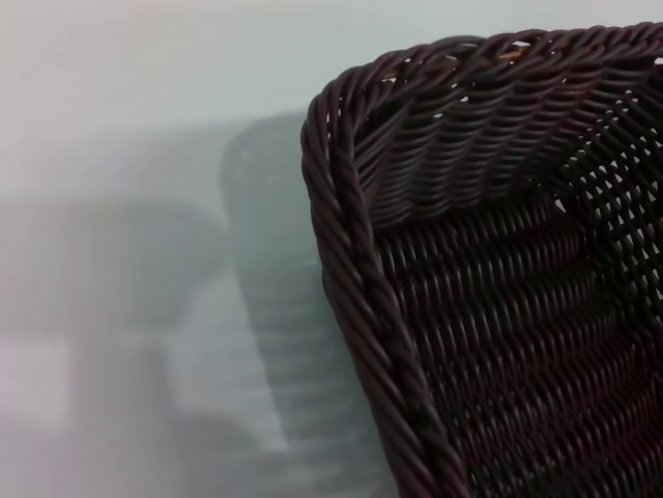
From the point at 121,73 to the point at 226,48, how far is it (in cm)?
5.7

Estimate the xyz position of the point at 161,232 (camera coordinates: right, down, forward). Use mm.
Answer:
(-75, -9, 292)

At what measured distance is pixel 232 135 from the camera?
1.052ft

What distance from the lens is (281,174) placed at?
32.1cm

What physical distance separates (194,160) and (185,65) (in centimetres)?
5.4

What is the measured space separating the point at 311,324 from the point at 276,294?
0.072 feet

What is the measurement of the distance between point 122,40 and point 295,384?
0.625 feet

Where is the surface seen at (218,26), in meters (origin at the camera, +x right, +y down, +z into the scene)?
(-0.057, -0.121, 0.340)

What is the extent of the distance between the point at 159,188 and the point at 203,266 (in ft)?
0.142

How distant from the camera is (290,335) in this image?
0.294 m

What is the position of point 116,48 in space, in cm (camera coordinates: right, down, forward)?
(-10.3, -10.1, 31.7)

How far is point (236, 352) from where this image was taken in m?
0.286

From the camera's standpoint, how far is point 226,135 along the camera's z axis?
12.57 inches

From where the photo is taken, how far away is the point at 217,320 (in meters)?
0.286

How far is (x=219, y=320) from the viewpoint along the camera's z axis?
287 millimetres

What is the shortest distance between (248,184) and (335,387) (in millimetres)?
108

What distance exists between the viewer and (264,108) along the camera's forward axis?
1.088 ft

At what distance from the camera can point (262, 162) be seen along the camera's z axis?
1.051 ft
